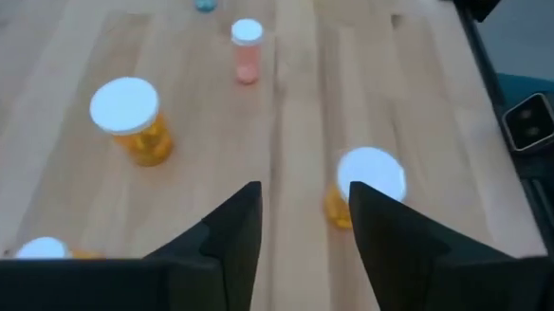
gripper-frame vertical shift to the pink bottle: up: 2.2 inches
fingertip plane to the white cap at [123, 106]: 4.2 inches
the pink bottle horizontal offset from tool tip: left: 1.5 inches
in-plane offset from the tool axis to the white cap at [123, 106]: left: 4.6 inches; up: 0.3 inches
the pink bottle axial distance ahead of gripper: 7.0 inches
